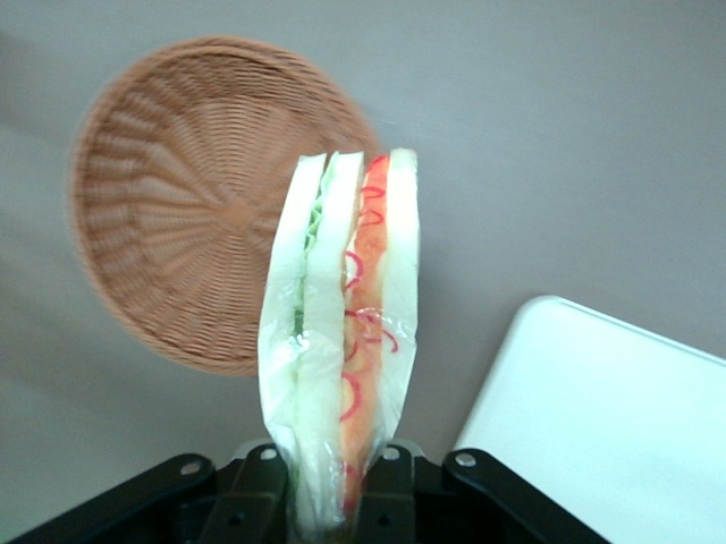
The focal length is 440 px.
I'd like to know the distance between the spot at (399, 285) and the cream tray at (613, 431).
43.0 cm or so.
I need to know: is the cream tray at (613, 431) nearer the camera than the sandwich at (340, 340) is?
No.
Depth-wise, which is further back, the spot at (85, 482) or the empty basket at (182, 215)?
It's the spot at (85, 482).
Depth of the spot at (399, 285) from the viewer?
It's roughly 12.7 cm from the lens.
